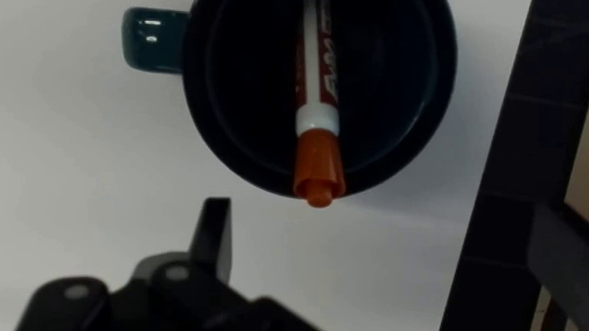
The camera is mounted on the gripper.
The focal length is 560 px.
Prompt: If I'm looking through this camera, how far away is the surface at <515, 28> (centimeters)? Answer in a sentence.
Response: The surface at <515, 28> appears at a camera distance of 29.7 cm.

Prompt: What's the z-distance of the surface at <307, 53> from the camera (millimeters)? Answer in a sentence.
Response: The depth of the surface at <307, 53> is 232 mm.

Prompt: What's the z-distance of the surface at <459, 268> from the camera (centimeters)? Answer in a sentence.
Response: In camera coordinates, the surface at <459, 268> has a depth of 121.9 cm.

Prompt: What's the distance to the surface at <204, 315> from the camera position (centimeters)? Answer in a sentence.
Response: The surface at <204, 315> sits 9.8 cm from the camera.

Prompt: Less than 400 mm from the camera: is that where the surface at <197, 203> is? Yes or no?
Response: yes

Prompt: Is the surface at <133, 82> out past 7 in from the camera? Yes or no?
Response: yes

